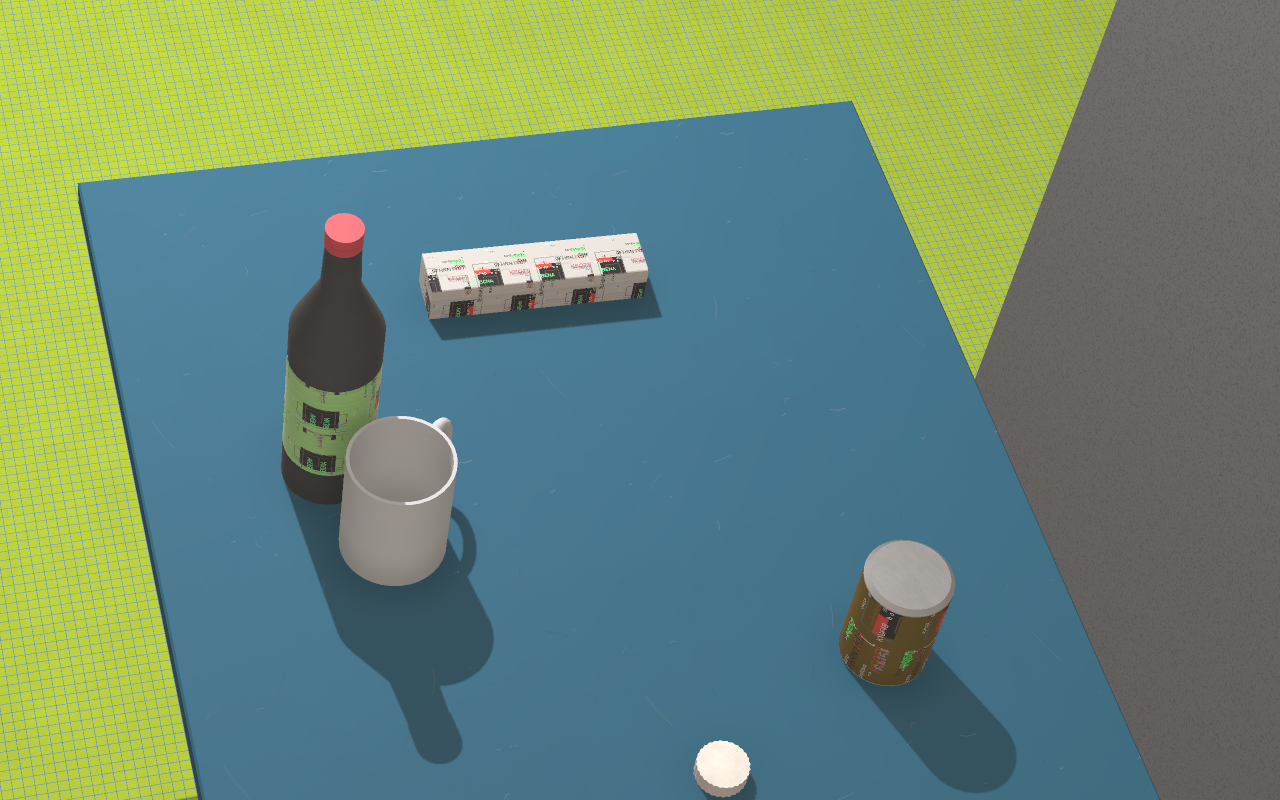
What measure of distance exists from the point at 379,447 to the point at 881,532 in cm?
43.8

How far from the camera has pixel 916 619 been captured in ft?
6.851

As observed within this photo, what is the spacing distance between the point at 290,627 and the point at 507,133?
4.350 feet

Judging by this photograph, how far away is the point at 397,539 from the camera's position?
211.2cm

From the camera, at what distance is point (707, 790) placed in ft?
6.826

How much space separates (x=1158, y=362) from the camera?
102.84 inches

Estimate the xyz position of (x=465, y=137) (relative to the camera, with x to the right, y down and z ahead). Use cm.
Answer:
(-21.8, -32.8, 332.7)

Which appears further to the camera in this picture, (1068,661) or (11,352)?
(11,352)

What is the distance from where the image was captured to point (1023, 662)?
2.202 meters

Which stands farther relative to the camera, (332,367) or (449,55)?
(449,55)

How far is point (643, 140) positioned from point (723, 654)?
57.6 cm

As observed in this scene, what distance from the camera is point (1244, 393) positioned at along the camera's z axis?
2455 millimetres

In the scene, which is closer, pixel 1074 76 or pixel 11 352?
pixel 11 352

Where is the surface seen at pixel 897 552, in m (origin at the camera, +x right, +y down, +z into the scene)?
(0.205, 0.121, 2.117)

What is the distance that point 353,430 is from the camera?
7.004ft

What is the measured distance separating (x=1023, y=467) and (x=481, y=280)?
2.832 feet

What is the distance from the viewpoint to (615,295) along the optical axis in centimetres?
238.1

